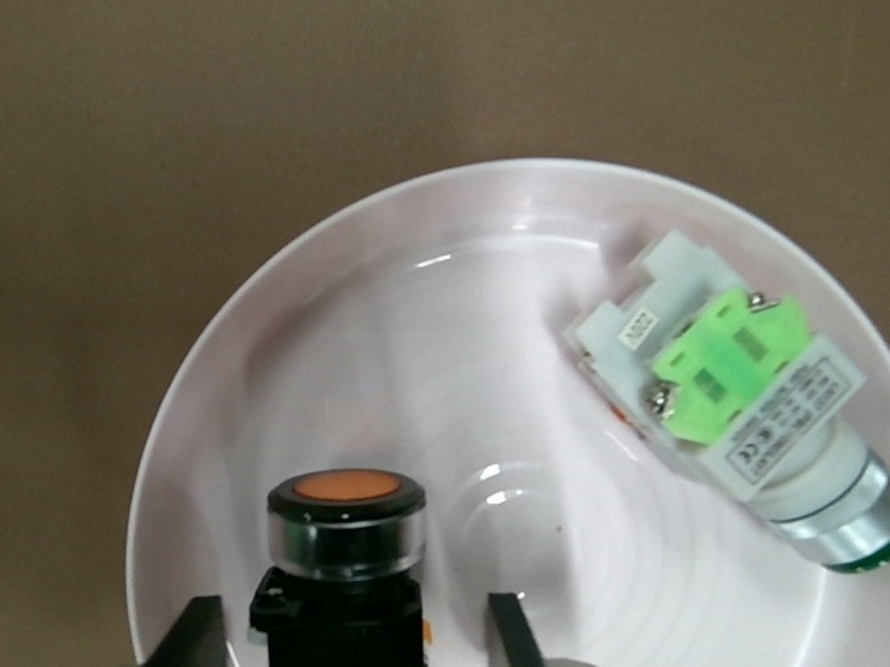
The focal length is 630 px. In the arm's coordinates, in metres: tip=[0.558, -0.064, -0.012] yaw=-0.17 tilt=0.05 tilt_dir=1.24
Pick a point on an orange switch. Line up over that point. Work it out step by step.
Orange switch: at (345, 622)
Where the gripper would land: (354, 619)
Gap right in the picture ≈ -0.001 m
Gap up in the picture ≈ 0.015 m
Picture right, in the arm's axes = (cos(yaw), sin(yaw)) = (cos(-0.17), sin(-0.17)) = (0.986, -0.169)
Picture up, in the arm's axes = (-sin(yaw), cos(yaw)) = (0.169, 0.986)
Move = gap right × picture right + gap up × picture up = -0.001 × (0.986, -0.169) + 0.015 × (0.169, 0.986) = (0.002, 0.015) m
Goal = tip + move = (0.558, -0.064) + (0.002, 0.015) = (0.560, -0.049) m
Length of the move = √(0.002² + 0.015²) = 0.015 m
Lined up before moving (within 0.02 m)? 0.015 < 0.02, so yes
